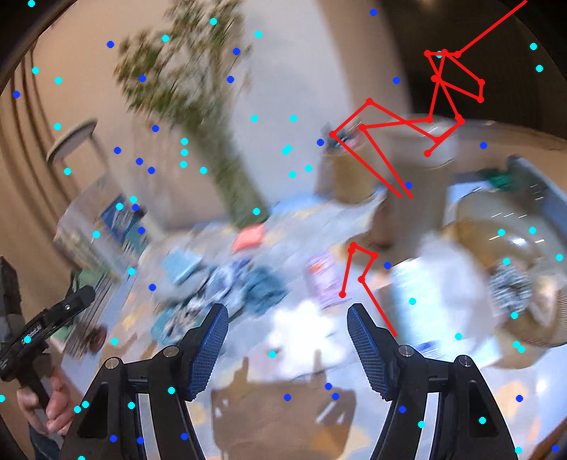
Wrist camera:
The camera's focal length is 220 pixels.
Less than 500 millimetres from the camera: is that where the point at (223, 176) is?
Yes.

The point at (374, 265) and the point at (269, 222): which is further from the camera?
The point at (269, 222).

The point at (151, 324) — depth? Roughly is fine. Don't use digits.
Three hundred fifty-two millimetres.

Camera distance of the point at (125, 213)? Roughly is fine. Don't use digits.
Five hundred thirty-four millimetres.

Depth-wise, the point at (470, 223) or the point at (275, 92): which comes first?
The point at (470, 223).

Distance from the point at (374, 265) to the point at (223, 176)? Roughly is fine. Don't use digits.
Three hundred forty-five millimetres.

